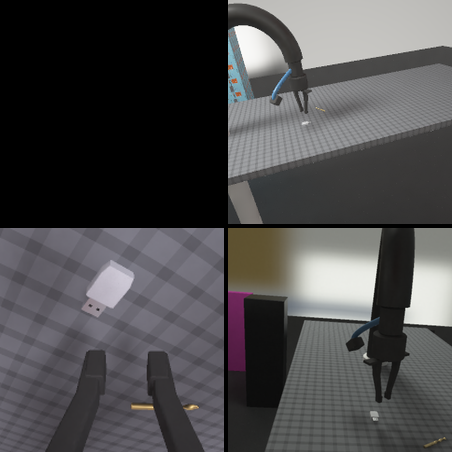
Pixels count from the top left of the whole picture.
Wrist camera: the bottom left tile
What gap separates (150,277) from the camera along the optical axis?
0.524 ft

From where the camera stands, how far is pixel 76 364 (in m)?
0.218

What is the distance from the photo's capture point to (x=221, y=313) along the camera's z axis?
178mm

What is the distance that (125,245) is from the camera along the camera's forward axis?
0.478ft

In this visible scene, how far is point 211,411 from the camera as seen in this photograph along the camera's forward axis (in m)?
0.270

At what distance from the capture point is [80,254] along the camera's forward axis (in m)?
0.150

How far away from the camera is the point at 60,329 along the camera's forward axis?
19.2cm
